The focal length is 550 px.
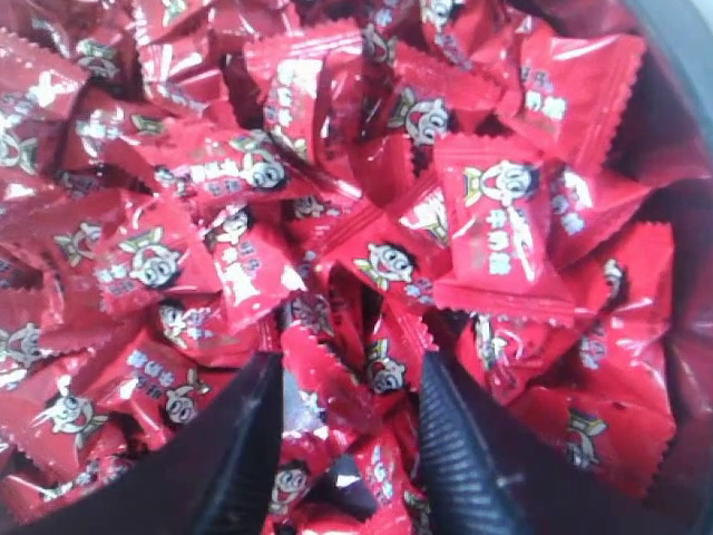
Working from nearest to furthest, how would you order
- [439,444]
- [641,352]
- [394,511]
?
[439,444], [641,352], [394,511]

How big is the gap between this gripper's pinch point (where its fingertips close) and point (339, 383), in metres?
0.012

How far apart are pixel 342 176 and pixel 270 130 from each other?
2.1 cm

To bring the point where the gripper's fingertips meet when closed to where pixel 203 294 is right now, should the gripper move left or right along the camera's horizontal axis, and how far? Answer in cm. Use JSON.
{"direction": "left", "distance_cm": 4.2}

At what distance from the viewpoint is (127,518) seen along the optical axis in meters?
0.061

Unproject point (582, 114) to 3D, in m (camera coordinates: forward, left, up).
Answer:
(0.115, -0.047, 0.027)

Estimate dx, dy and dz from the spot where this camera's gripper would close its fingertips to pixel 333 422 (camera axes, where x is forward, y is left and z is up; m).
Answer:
(0.015, 0.005, -0.012)

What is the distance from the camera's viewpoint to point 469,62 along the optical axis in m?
0.124

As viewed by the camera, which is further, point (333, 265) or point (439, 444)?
point (333, 265)

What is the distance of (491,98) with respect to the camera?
127 mm

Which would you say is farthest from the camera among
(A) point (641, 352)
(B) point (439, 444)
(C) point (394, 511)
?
(C) point (394, 511)

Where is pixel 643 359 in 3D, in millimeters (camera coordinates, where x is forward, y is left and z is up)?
(119, -62, -25)

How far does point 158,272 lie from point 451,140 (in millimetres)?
81

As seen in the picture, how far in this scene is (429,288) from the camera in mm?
127

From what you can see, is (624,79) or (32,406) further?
(32,406)

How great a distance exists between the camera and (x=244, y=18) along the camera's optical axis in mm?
129

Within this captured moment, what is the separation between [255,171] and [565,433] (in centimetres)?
9.3

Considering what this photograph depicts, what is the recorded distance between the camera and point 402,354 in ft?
0.470

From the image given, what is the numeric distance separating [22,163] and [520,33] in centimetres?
13.4

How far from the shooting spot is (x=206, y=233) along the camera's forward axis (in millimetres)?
142

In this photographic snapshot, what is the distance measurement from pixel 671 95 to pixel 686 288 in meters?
0.041

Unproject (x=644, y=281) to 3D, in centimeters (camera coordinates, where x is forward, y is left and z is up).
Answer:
(11.8, -6.2, -0.8)

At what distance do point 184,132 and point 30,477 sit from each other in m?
0.121

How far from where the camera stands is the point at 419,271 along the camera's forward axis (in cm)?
12.5

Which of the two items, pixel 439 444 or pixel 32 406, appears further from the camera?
pixel 32 406

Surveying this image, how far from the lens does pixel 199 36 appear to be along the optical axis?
134 mm

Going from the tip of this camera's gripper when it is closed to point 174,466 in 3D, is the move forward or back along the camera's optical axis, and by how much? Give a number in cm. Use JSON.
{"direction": "back", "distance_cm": 4.7}
